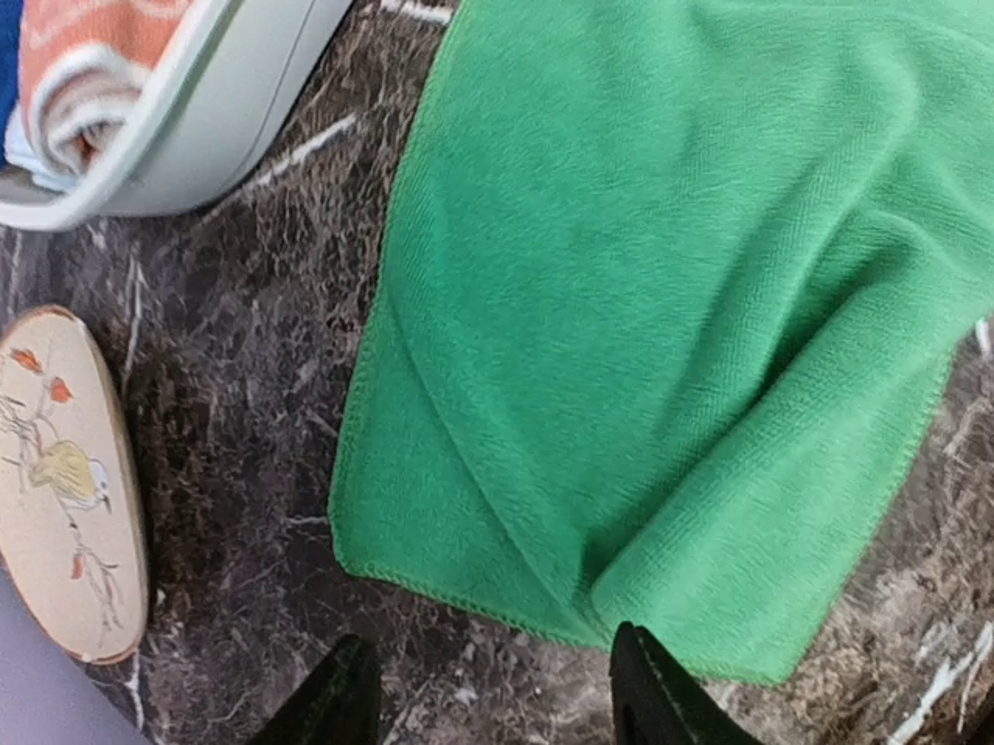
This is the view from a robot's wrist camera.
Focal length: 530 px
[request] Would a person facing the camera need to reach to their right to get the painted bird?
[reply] Yes
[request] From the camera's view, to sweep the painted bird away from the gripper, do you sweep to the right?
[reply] No
